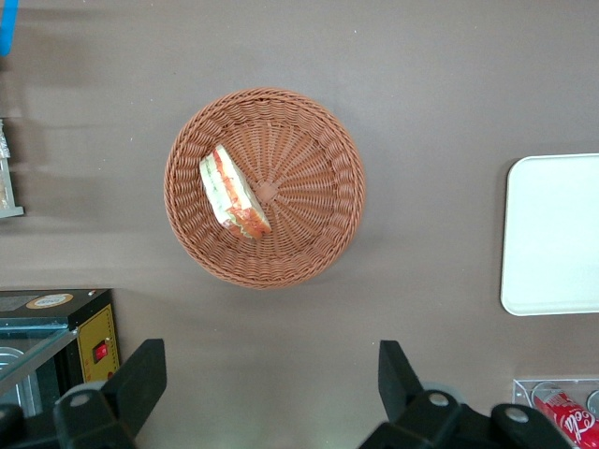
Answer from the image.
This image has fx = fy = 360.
Sideways move to line up with the basket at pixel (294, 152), please. I need it in millimeters. Positive means right.
+3
how about the basket, up or down from the tool axis in the gripper cam?
up
Distance the end effector must still advance to draw even with the basket (millimeters)?
421
